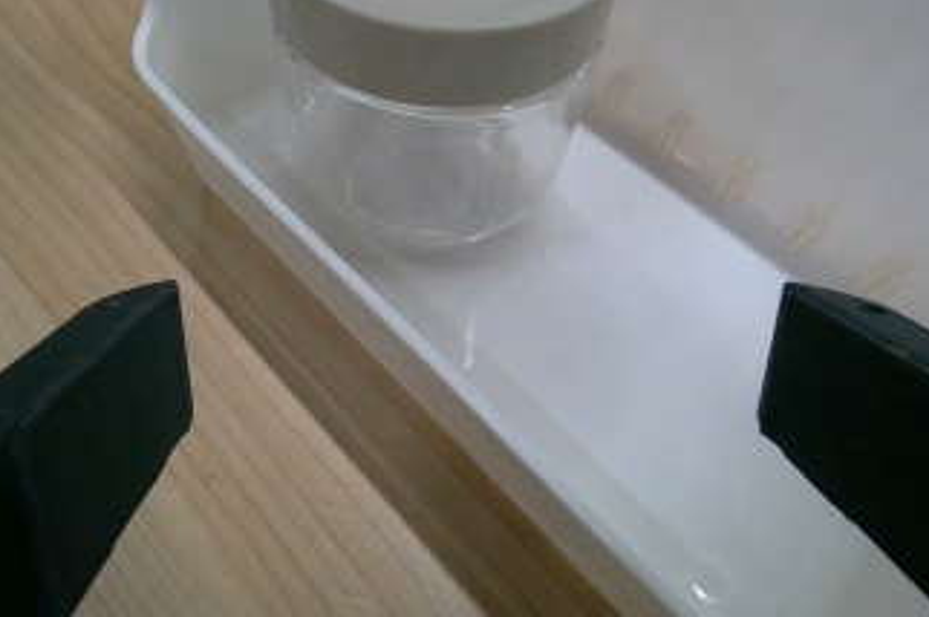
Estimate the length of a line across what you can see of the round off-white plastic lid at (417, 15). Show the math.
Actual span ≈ 7.0 cm
Endpoints: (272, 15), (607, 15)
Span in the image = 607 − 272 = 335 px
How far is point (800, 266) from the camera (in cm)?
19.5
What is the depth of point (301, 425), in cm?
16.5
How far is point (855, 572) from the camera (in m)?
0.151
